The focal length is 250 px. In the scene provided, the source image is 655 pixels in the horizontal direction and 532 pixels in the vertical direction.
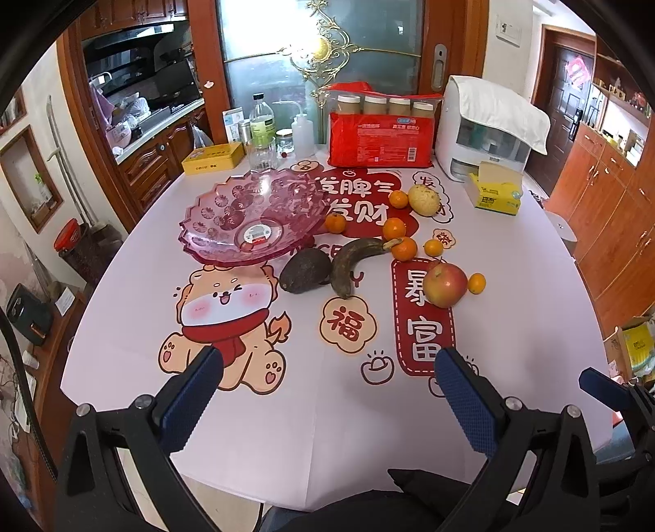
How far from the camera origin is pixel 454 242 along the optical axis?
0.45 metres

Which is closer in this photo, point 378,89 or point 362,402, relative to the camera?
point 362,402

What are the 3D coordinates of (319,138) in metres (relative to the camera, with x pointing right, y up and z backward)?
(-0.023, 0.467, -0.750)

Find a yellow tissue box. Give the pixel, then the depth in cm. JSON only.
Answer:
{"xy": [495, 192], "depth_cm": 48.3}

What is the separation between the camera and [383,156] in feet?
1.94

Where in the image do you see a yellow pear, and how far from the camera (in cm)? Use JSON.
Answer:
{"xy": [424, 199], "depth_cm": 46.2}

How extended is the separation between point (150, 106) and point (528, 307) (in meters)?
2.51

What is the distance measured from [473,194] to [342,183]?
33.2cm

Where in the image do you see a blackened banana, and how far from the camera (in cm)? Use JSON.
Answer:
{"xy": [342, 267], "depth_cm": 38.4}

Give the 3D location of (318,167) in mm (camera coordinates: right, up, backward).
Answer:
(-20, 297, -631)

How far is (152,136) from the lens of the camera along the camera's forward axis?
1144 mm

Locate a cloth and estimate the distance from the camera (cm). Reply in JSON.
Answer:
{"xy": [500, 105], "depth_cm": 38.4}

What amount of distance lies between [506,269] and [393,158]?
397 millimetres

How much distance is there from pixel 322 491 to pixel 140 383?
0.31 meters

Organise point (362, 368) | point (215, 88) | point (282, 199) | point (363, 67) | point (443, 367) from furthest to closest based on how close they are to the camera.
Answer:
point (215, 88) > point (363, 67) > point (282, 199) > point (362, 368) > point (443, 367)

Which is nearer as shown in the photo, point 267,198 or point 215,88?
point 267,198

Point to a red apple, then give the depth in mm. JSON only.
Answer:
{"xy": [445, 285], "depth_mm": 331}

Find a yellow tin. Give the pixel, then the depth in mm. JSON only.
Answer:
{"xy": [215, 158], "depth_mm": 625}

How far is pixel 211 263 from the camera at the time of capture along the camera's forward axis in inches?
13.47

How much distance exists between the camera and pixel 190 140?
1.55 metres

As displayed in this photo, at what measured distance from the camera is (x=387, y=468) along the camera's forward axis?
232 millimetres

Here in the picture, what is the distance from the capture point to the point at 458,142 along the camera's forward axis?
0.50 m

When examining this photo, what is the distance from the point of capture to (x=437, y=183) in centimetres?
58.4
